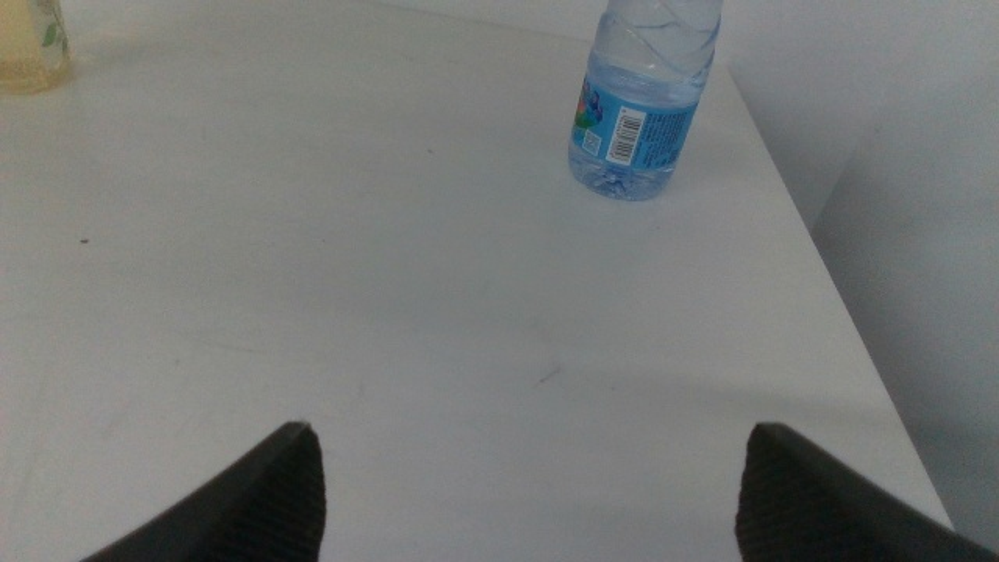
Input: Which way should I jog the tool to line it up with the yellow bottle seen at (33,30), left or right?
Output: left
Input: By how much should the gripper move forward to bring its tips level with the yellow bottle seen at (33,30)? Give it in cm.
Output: 30.9 centimetres
